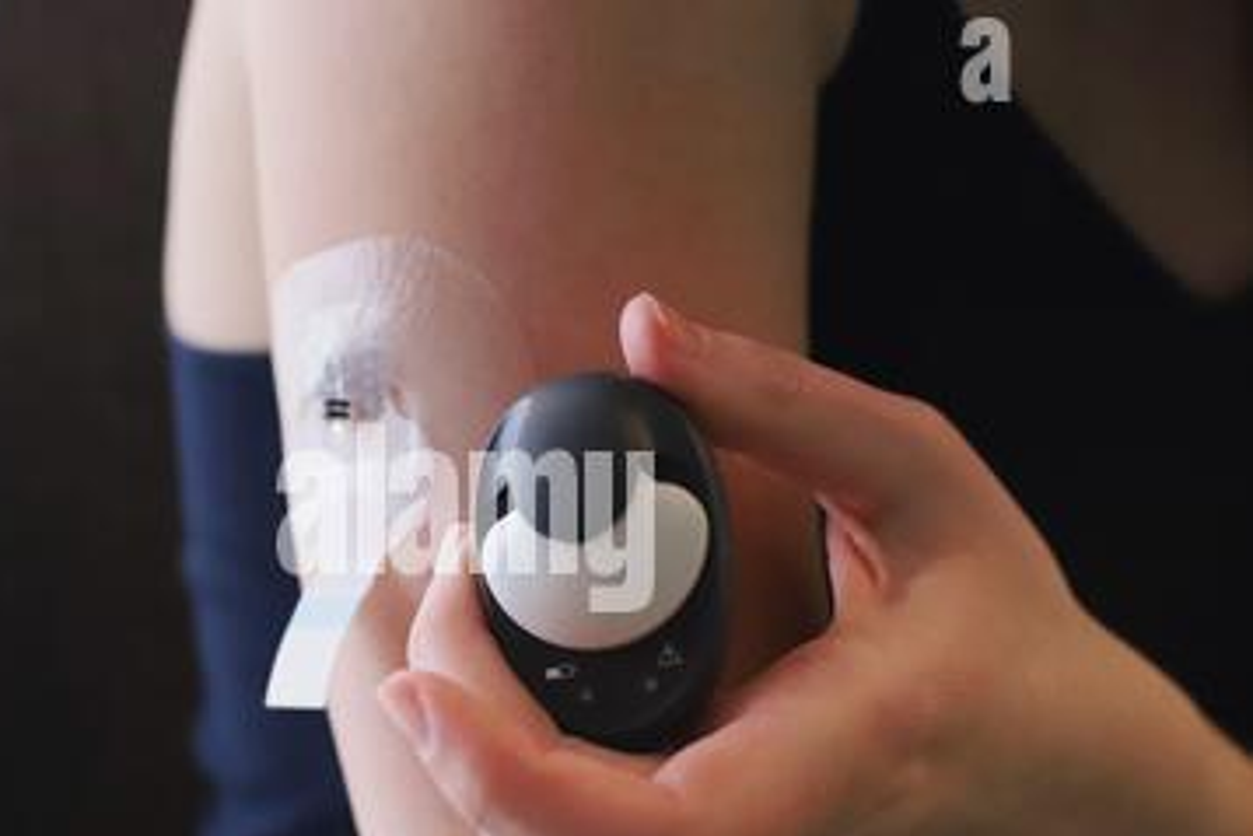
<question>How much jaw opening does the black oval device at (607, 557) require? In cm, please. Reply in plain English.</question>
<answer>5 centimeters</answer>
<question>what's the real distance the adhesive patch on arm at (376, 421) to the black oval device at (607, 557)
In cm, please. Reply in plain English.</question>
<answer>Around 8 centimeters.</answer>
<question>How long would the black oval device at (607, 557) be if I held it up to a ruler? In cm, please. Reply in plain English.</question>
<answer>7 centimeters end to end.</answer>
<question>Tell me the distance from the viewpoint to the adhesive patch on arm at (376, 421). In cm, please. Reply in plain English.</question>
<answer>It's roughly 48 centimeters from the lens.</answer>
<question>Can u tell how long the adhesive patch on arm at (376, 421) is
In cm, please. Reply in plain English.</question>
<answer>10 centimeters end to end.</answer>
